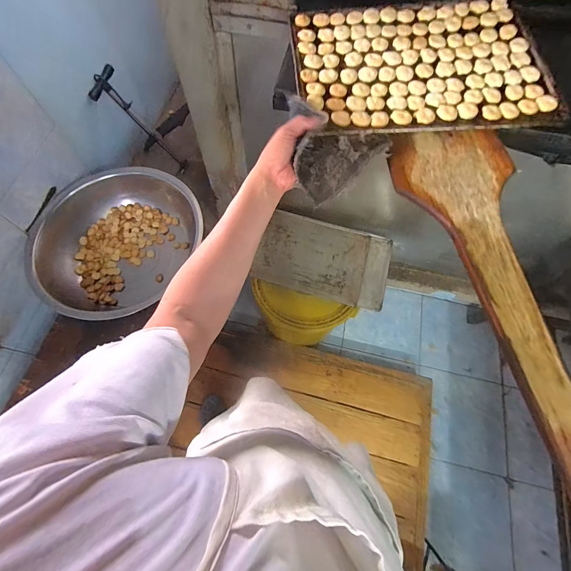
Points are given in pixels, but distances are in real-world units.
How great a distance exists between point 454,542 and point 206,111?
6.583ft

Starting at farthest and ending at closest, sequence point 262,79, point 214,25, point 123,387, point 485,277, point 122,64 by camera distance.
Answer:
point 122,64 > point 262,79 > point 214,25 > point 485,277 > point 123,387

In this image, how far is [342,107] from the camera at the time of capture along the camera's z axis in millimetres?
534

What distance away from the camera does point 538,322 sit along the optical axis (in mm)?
447

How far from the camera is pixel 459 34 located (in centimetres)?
59.9

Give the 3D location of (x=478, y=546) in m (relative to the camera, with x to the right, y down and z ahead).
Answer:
(0.827, 1.117, 1.482)

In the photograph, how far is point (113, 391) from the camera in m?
0.254

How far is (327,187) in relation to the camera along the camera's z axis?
50.5cm

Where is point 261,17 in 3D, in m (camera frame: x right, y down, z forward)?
(-0.057, -0.629, 0.698)

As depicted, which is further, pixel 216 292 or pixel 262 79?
pixel 262 79

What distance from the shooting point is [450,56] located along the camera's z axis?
1.905 ft

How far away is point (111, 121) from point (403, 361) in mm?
1925

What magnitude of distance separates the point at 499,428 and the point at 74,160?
2.347 metres

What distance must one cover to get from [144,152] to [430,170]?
169.5 cm

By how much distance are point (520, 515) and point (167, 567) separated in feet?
6.191

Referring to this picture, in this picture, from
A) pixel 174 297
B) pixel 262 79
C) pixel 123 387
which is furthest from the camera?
pixel 262 79

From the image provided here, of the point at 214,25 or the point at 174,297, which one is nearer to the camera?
the point at 174,297

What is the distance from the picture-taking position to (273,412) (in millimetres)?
614

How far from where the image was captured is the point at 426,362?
172.4cm

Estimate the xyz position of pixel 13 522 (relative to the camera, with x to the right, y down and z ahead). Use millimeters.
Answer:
(-136, 117, 162)

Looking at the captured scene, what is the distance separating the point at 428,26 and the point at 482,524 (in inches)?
74.76

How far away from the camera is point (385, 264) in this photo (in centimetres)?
130.6

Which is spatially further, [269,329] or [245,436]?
[269,329]
